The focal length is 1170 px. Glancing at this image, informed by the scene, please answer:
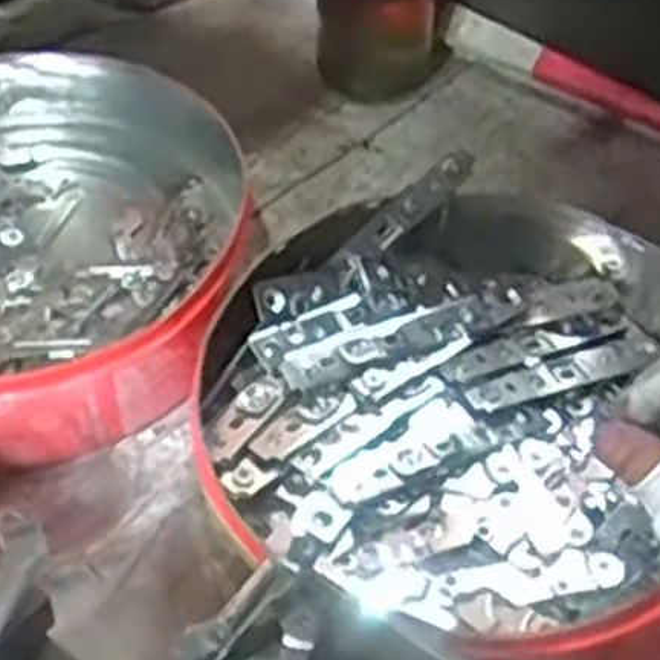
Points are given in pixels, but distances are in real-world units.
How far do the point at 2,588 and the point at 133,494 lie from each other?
219 mm

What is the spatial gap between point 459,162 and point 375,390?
12.0 centimetres

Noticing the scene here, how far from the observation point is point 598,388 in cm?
57.4

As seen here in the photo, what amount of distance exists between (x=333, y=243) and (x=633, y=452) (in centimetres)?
20.2

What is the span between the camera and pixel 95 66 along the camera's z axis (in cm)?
66.3

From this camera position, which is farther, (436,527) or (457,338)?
(457,338)

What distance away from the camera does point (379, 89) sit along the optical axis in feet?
2.476

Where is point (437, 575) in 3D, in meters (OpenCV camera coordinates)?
(0.045, 0.103, 0.497)

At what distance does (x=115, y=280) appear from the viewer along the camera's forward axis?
0.616m

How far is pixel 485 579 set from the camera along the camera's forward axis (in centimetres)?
49.8

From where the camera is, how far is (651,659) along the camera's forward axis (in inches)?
19.25

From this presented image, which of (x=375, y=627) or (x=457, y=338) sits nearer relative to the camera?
(x=375, y=627)

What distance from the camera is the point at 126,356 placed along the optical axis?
526mm

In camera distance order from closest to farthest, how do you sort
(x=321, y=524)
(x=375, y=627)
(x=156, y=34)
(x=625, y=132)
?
(x=375, y=627), (x=321, y=524), (x=625, y=132), (x=156, y=34)

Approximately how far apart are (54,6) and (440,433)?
17.82 inches

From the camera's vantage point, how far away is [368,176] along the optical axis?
680 millimetres

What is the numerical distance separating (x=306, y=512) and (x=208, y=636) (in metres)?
0.115

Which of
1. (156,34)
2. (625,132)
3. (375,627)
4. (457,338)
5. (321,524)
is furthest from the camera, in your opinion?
(156,34)

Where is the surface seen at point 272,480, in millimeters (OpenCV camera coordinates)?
(-25, 66, 513)

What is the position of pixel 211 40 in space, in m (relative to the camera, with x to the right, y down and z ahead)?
(-0.080, -0.197, 0.781)

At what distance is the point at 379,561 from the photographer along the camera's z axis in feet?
1.635

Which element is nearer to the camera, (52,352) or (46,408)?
(46,408)

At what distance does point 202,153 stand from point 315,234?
0.119m
